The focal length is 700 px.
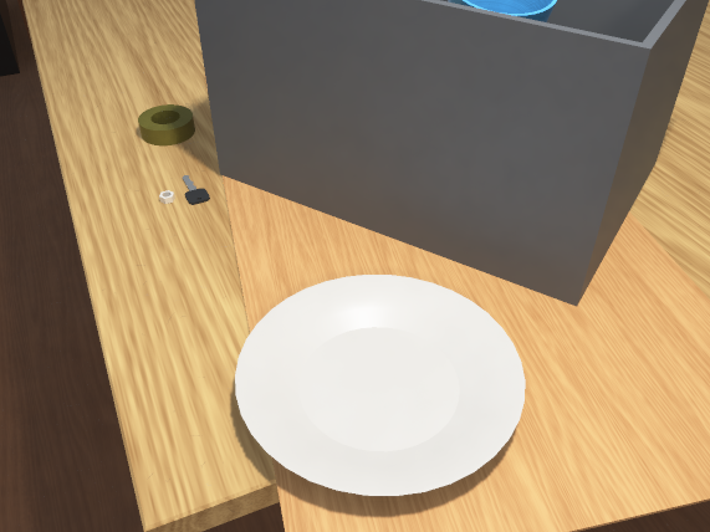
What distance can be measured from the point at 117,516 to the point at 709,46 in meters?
1.26

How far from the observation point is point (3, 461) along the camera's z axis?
1.39 meters

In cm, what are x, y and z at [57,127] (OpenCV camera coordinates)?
(-34.3, -16.0, 81.2)

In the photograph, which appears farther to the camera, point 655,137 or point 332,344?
point 655,137

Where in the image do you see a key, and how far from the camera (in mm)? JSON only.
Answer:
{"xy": [194, 193], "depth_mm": 704}

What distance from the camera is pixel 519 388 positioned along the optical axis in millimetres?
486

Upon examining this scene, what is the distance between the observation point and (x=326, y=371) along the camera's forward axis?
52.0cm

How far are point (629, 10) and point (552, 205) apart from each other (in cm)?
26.2

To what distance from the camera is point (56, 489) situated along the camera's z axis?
1345 millimetres

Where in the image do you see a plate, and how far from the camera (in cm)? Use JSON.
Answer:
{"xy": [379, 384], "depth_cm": 51.0}

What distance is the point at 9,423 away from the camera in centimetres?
146.4

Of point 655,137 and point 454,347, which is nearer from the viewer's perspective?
point 454,347

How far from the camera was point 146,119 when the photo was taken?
2.579ft

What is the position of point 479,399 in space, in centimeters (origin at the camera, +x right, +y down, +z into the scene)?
(8.7, 9.4, 49.3)

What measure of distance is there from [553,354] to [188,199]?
1.245 ft

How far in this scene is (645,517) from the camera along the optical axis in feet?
4.26

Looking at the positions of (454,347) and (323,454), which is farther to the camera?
(454,347)

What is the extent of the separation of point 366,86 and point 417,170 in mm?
81

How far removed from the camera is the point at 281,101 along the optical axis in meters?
0.63
